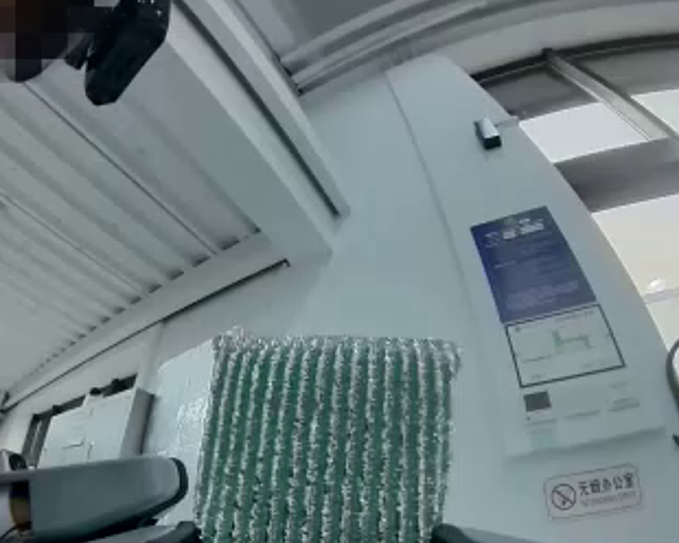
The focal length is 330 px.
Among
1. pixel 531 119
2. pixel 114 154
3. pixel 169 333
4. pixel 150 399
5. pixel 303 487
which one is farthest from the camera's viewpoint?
pixel 531 119

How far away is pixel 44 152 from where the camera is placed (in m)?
1.394

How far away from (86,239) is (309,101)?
8.116 feet

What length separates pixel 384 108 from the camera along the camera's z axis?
248.4 centimetres

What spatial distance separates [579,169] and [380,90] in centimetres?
173.9

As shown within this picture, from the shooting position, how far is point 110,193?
162.6cm

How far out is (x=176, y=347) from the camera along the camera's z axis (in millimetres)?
1753

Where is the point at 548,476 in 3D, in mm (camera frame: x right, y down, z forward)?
(555, 486, 666)

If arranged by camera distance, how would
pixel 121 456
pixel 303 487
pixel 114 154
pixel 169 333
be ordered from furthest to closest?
pixel 169 333
pixel 114 154
pixel 121 456
pixel 303 487

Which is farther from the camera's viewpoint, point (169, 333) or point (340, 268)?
point (169, 333)

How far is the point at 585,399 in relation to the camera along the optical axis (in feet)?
2.353

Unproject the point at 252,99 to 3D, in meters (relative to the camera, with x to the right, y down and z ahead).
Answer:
(-0.349, -0.744, 1.377)

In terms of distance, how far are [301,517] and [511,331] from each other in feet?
3.370

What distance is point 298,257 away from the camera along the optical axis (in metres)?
1.652

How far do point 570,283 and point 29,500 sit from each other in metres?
1.231

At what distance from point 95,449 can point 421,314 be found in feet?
4.114

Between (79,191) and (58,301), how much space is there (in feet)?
3.660

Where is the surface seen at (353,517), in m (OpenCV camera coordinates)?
(0.005, 0.064, 0.071)

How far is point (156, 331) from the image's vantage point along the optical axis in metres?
1.975

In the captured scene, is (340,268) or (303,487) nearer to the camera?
(303,487)

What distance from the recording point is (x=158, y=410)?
887mm

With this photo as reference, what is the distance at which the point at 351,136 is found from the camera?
238.6 cm

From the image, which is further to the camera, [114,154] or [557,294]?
[114,154]
